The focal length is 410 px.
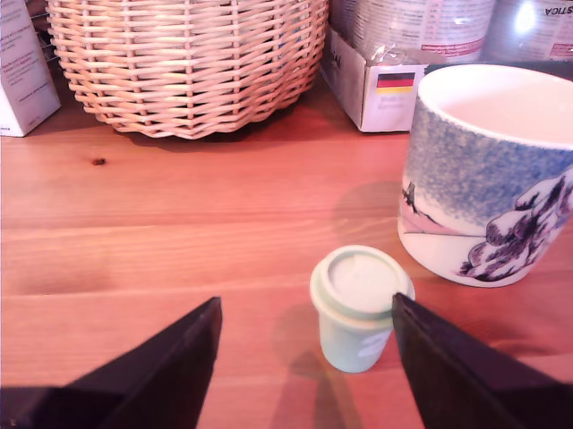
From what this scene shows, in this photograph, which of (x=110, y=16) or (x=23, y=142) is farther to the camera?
(x=23, y=142)

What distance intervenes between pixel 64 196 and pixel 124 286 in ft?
0.310

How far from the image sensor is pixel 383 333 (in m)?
0.137

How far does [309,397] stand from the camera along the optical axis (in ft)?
0.502

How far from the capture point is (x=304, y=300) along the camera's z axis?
0.619 ft

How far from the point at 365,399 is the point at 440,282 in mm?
74

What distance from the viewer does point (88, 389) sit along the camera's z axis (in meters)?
0.080

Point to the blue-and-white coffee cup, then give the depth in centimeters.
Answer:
[488, 179], 15.9 centimeters

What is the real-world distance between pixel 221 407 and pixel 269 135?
214mm

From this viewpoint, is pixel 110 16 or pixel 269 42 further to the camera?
pixel 269 42

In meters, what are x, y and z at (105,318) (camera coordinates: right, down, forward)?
(-0.079, 0.046, 0.180)

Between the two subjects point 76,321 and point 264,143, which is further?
point 264,143

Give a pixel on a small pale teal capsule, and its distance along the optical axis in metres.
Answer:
(358, 308), 0.130 metres

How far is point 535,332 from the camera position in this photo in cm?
17.6

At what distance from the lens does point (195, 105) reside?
0.889 ft

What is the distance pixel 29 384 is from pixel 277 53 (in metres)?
0.230

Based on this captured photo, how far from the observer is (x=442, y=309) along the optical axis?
186 millimetres

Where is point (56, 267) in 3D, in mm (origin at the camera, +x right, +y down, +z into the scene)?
(-114, 27, 204)

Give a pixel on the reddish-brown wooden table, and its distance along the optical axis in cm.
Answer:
[179,232], 22.6 cm

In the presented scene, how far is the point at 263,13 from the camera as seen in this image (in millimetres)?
256
